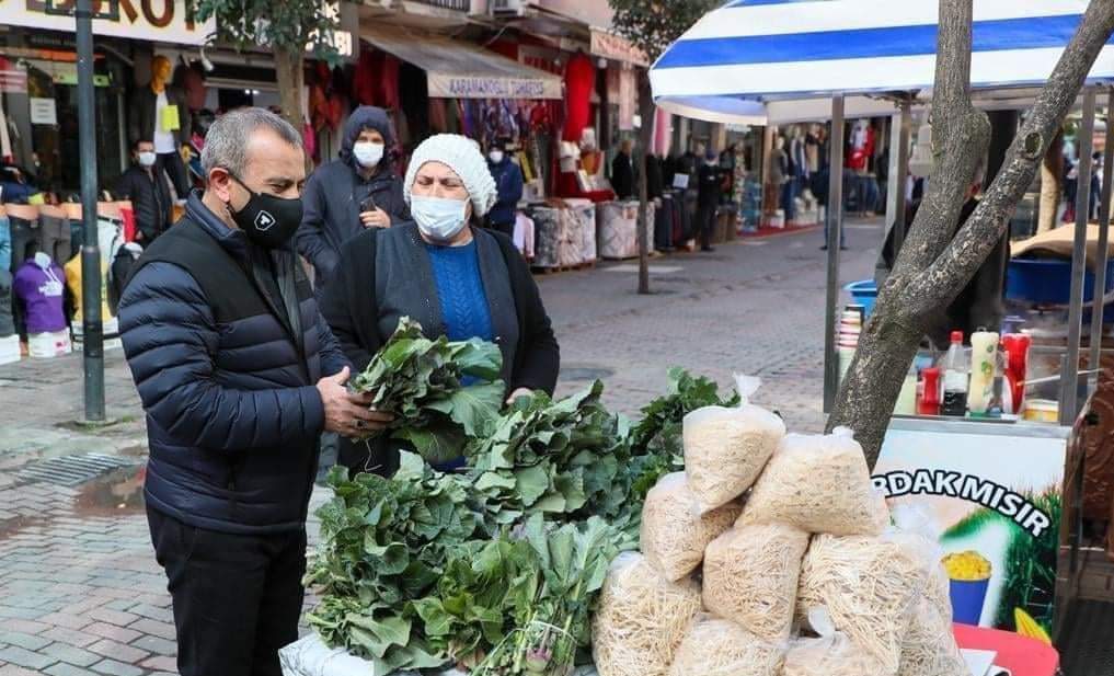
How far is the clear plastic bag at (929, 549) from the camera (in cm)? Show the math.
Edges: (891, 506), (952, 609)
Actual size ≈ 23.3 cm
Apparent size = sqrt((952 - 891)^2 + (609 - 506)^2) = 120 px
Focal length ≈ 1120 px
Depth = focal length * actual size / apparent size = 1120 * 23.3 / 120 = 217.5 cm
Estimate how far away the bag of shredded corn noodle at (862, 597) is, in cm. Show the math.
Edges: (854, 536), (854, 675)
Actual size ≈ 25.6 cm
Apparent size = 675 - 536 = 139 px
Depth = focal length * actual size / apparent size = 1120 * 25.6 / 139 = 206.3 cm
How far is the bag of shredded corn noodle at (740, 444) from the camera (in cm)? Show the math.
Edges: (689, 492), (781, 417)
Actual size ≈ 22.7 cm
Apparent size = sqrt((781 - 689)^2 + (492 - 417)^2) = 119 px
Depth = focal length * actual size / apparent size = 1120 * 22.7 / 119 = 213.6 cm
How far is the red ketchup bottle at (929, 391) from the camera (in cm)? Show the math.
Edges: (930, 367), (928, 415)
Actual size ≈ 18.4 cm
Apparent size = sqrt((930 - 928)^2 + (415 - 367)^2) = 48 px
Depth = focal length * actual size / apparent size = 1120 * 18.4 / 48 = 429.3 cm
